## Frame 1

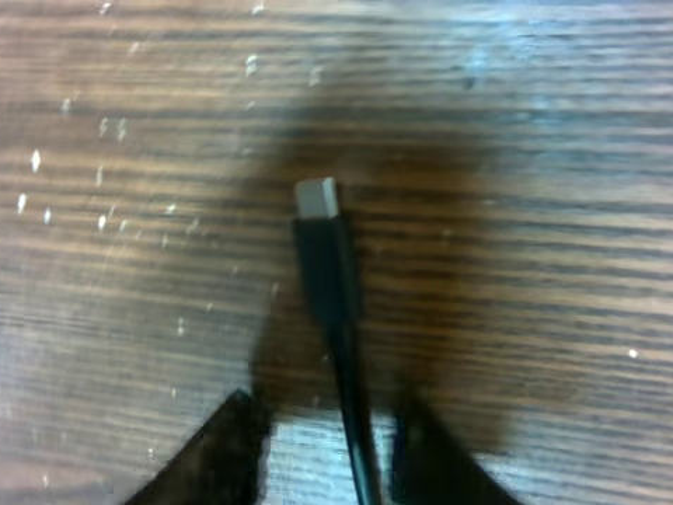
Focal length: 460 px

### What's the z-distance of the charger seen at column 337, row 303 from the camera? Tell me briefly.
Approximately 89 mm.

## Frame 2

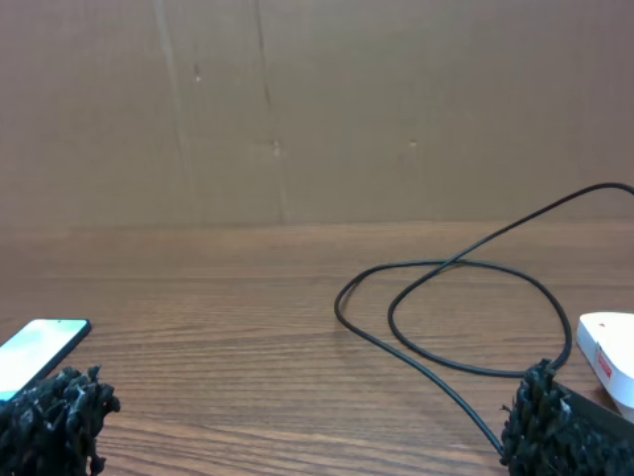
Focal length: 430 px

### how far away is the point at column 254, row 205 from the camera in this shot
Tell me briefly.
Roughly 654 mm from the viewpoint.

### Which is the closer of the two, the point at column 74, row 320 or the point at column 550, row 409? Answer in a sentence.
The point at column 550, row 409 is in front.

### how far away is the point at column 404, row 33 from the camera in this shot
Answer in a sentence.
The depth is 525 mm.

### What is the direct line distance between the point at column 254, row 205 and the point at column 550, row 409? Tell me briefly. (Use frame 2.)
Best guess: 595 mm.

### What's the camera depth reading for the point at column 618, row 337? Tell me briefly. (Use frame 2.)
Looks like 307 mm.

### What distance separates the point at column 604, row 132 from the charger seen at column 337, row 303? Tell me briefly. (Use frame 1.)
Roughly 57 mm in a straight line.

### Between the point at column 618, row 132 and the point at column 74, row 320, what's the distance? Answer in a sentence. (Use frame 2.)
It's about 672 mm.

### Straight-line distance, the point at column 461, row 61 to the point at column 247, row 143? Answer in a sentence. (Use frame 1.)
That's roughly 43 mm.

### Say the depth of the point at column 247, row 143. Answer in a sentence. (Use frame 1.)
Its depth is about 90 mm.

